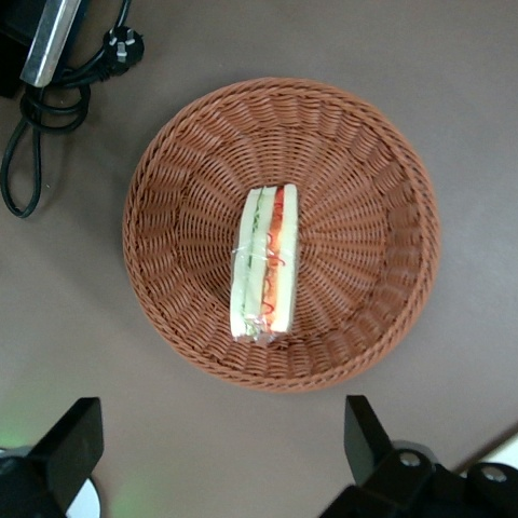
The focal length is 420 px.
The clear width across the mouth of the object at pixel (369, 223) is 27cm.
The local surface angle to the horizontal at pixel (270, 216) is 47 deg.
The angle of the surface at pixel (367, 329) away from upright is 29 deg.
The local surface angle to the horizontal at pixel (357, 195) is 7 deg.
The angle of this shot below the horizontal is 76 deg.
